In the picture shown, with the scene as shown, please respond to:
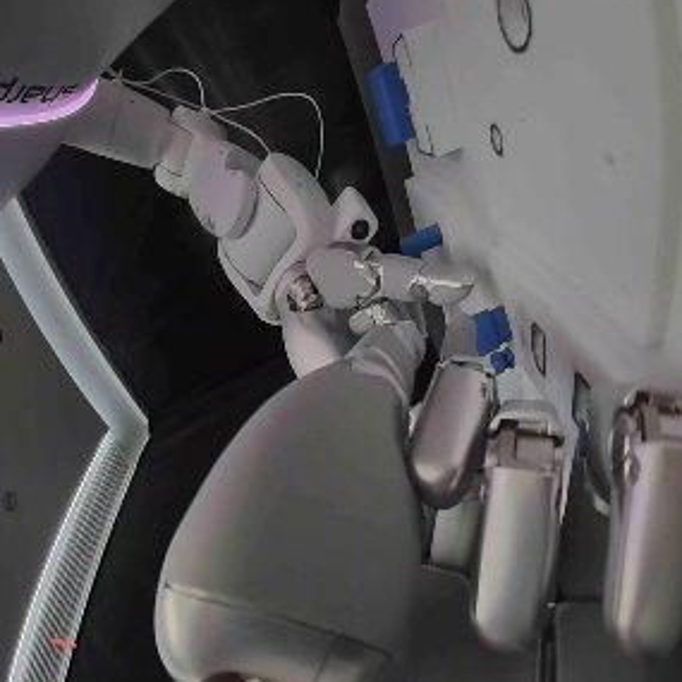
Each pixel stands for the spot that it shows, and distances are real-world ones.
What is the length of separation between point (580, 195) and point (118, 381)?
221.6 centimetres

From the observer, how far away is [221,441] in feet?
4.320

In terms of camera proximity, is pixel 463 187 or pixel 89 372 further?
pixel 89 372

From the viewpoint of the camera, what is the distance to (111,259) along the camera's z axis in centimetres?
138.7

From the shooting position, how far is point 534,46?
2.89 inches

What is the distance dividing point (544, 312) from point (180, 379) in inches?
74.24

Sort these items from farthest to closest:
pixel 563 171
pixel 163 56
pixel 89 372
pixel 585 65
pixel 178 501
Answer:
pixel 89 372 > pixel 178 501 > pixel 163 56 > pixel 563 171 > pixel 585 65

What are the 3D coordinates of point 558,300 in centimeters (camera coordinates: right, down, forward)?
(9.0, -1.5, 11.7)

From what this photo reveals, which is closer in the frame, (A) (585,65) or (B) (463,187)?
(A) (585,65)

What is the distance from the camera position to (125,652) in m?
0.763

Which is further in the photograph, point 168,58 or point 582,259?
point 168,58

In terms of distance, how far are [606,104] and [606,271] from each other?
0.039 m

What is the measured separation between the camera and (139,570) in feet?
3.299

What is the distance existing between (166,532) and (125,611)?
0.300 m

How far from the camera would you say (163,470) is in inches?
55.73

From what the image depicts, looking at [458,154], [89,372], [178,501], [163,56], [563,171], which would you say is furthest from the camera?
[89,372]

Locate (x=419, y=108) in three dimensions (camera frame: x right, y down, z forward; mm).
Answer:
(47, -117, 182)

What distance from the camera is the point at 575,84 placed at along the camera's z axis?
63 mm

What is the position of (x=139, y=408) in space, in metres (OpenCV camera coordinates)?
(-1.277, 0.314, 1.834)

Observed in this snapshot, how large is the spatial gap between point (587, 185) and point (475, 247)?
150 millimetres

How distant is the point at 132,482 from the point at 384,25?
191.1cm

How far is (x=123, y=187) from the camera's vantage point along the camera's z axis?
1216 mm

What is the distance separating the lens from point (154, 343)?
1611 mm
